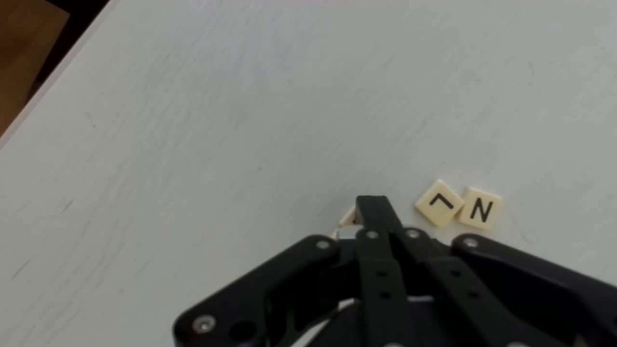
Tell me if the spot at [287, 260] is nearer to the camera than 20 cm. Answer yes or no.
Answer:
Yes.
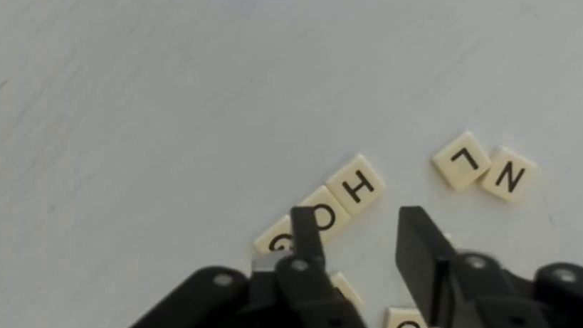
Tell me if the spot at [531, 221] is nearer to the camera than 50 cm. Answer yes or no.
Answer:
Yes.
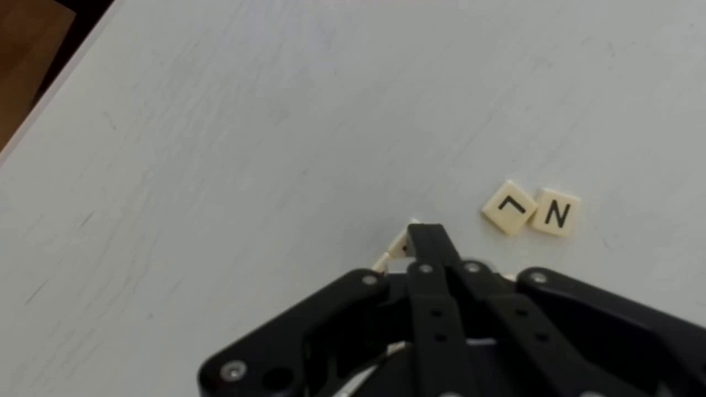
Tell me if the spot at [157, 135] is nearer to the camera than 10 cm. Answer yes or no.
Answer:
No.
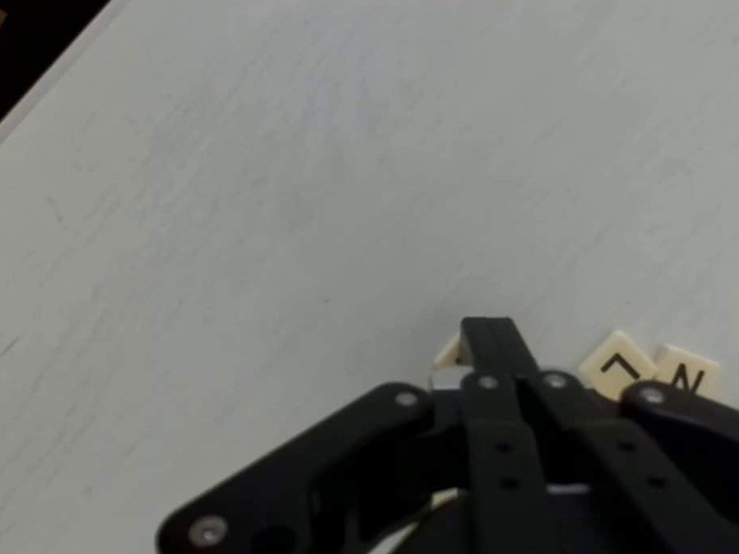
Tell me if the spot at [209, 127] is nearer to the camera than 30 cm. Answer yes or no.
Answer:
Yes.
